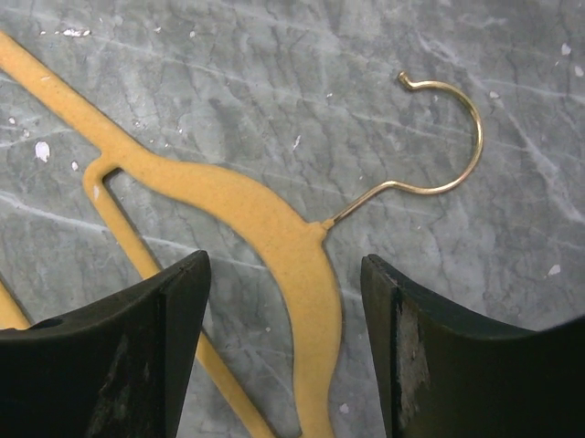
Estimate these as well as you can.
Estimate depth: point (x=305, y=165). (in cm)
About 15.3 cm.
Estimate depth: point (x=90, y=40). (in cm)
About 15.2 cm.
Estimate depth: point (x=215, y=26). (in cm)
About 15.2 cm.
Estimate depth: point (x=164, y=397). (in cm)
About 9.9 cm.
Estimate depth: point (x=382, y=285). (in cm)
About 11.1 cm.
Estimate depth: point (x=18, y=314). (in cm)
About 15.4 cm.
